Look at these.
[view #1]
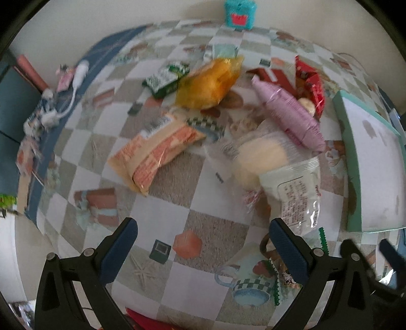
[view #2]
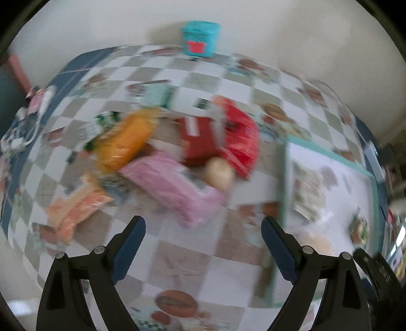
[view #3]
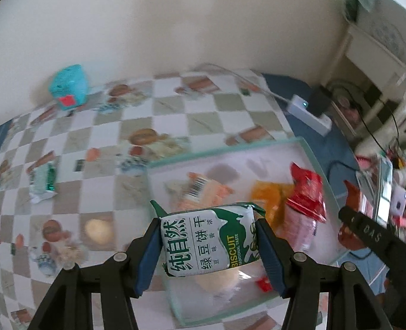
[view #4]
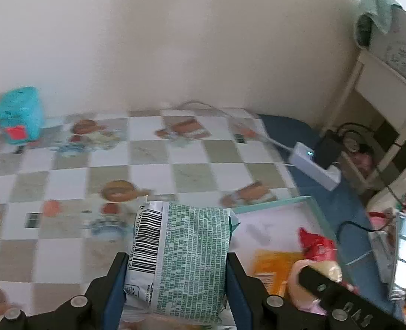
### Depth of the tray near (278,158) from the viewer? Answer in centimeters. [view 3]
Roughly 32.0 centimeters.

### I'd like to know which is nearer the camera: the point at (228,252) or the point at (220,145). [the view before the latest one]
The closer one is the point at (228,252).

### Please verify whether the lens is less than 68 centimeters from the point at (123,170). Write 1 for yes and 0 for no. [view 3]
1

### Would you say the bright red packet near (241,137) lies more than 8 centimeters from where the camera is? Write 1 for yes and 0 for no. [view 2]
1

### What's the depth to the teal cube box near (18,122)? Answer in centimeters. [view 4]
Around 30.3 centimeters.

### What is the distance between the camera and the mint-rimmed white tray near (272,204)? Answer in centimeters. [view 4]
Approximately 32.5 centimeters.

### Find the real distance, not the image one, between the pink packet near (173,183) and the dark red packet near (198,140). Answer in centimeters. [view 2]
My estimate is 6.8 centimeters.

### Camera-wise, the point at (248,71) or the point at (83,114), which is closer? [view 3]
The nearer one is the point at (83,114).

